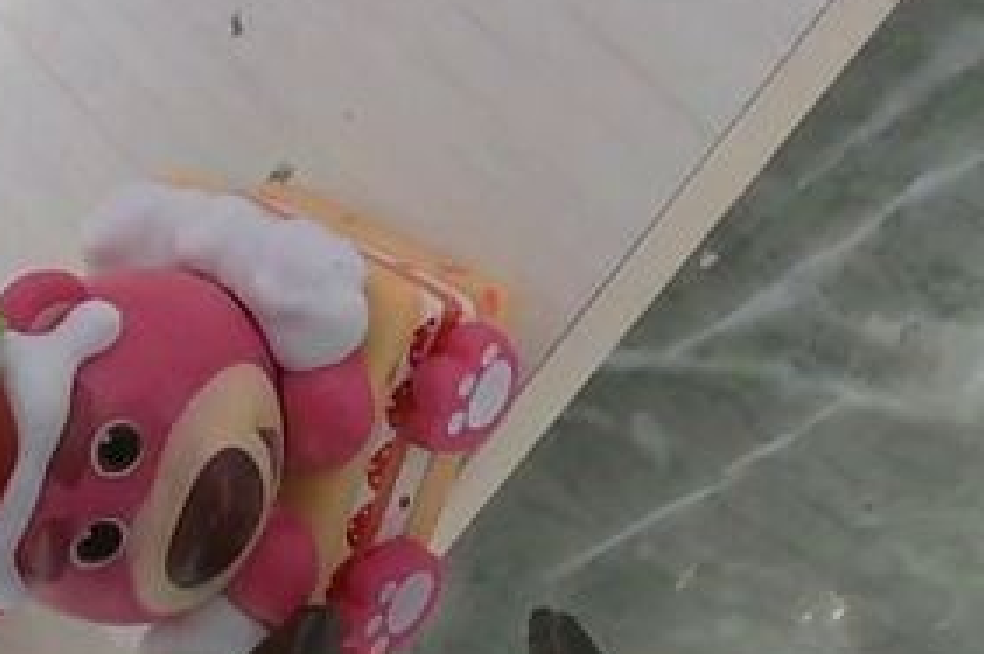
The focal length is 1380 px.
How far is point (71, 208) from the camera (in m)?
0.19
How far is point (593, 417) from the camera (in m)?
0.23
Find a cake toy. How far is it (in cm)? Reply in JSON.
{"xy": [197, 435], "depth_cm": 12.6}
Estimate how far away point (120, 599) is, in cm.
12.8
